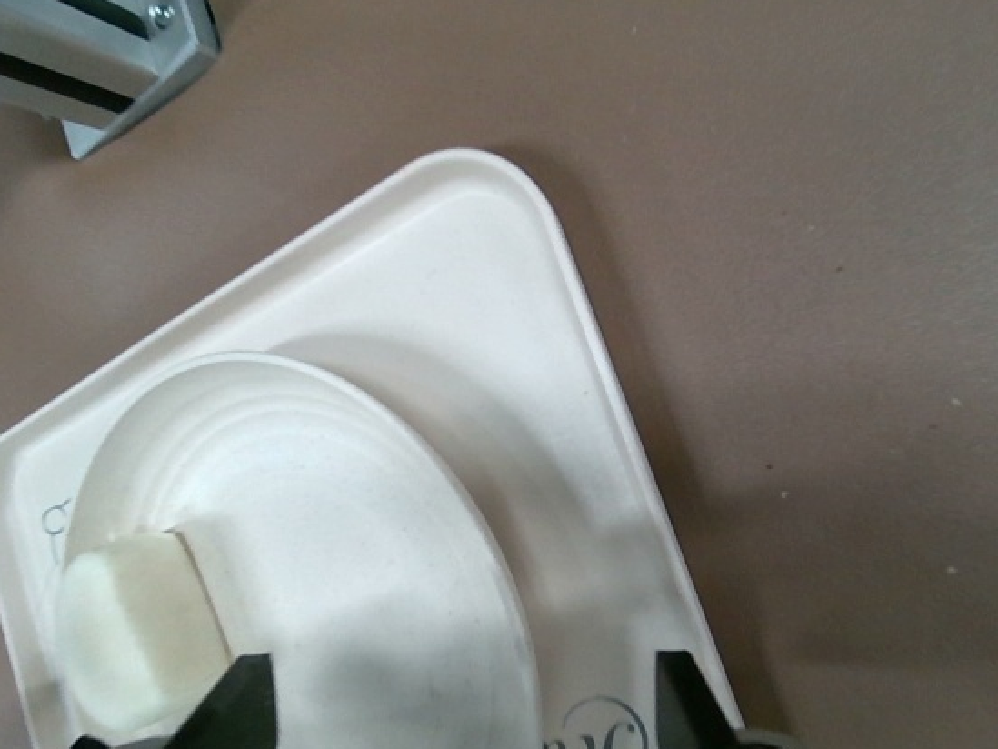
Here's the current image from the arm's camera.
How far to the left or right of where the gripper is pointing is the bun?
left 109 mm
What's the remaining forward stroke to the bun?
roughly 60 mm
